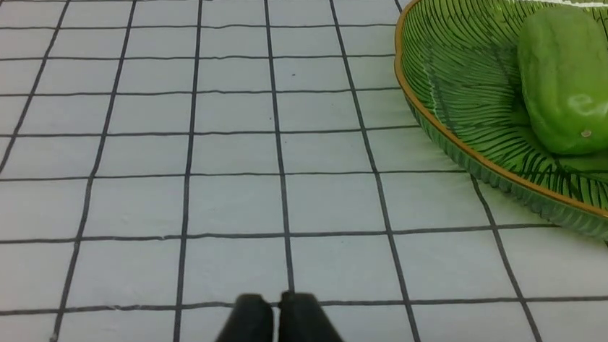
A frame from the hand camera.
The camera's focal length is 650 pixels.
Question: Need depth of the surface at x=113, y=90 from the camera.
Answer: It's roughly 377 millimeters from the lens.

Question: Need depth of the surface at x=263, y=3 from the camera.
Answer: It's roughly 465 millimeters from the lens.

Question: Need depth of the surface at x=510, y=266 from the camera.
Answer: It's roughly 294 millimeters from the lens.

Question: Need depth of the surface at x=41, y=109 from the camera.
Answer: It's roughly 359 millimeters from the lens.

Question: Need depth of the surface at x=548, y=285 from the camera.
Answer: It's roughly 287 millimeters from the lens.

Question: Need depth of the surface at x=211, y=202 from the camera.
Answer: It's roughly 312 millimeters from the lens.

